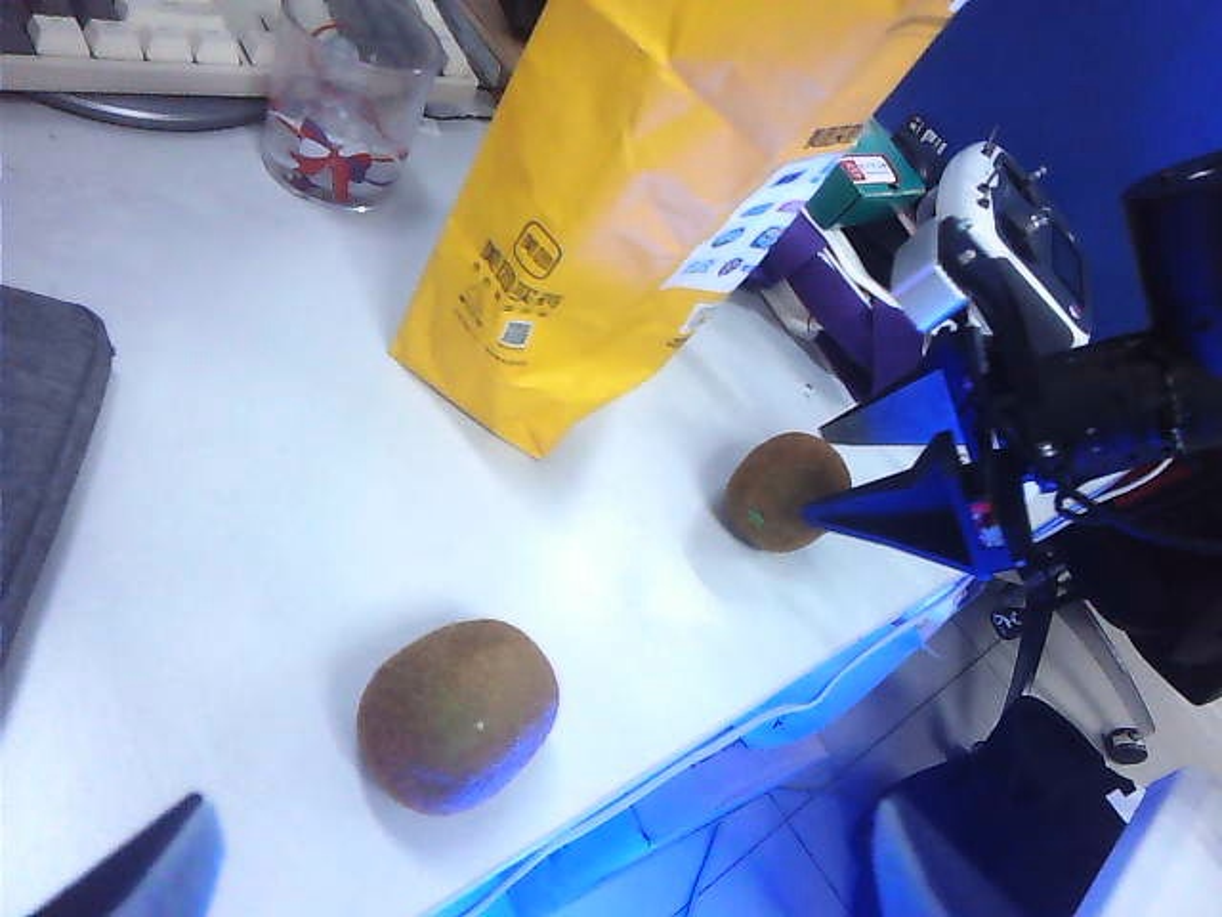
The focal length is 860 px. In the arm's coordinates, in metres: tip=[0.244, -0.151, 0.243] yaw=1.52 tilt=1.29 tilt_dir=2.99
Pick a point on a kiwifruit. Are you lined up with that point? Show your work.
Kiwifruit: at (787, 493)
Spot straight below the gripper: below the picture
Gap right in the picture ≈ 0.162 m
Gap up in the picture ≈ 0.254 m
Picture right, in the arm's axes = (cos(yaw), sin(yaw)) = (cos(1.52), sin(1.52)) = (0.051, 0.999)
Picture up, in the arm's axes = (-sin(yaw), cos(yaw)) = (-0.999, 0.051)
Move = gap right × picture right + gap up × picture up = 0.162 × (0.051, 0.999) + 0.254 × (-0.999, 0.051) = (-0.245, 0.175) m
Goal = tip + move = (0.244, -0.151) + (-0.245, 0.175) = (-0.001, 0.024) m
Length of the move = √((-0.245)² + 0.175²) = 0.301 m
Lined up (within 0.02 m)? 0.301 ≥ 0.02, so no
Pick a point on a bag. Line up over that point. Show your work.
Bag: at (632, 172)
Spot straight below the gripper: below the picture
Gap right in the picture ≈ 0.026 m
Gap up in the picture ≈ 0.253 m
Picture right, in the arm's axes = (cos(yaw), sin(yaw)) = (cos(1.52), sin(1.52)) = (0.051, 0.999)
Picture up, in the arm's axes = (-sin(yaw), cos(yaw)) = (-0.999, 0.051)
Move = gap right × picture right + gap up × picture up = 0.026 × (0.051, 0.999) + 0.253 × (-0.999, 0.051) = (-0.251, 0.039) m
Goal = tip + move = (0.244, -0.151) + (-0.251, 0.039) = (-0.007, -0.112) m
Length of the move = √((-0.251)² + 0.039²) = 0.254 m
Lined up before moving (within 0.02 m)? 0.254 ≥ 0.02, so no
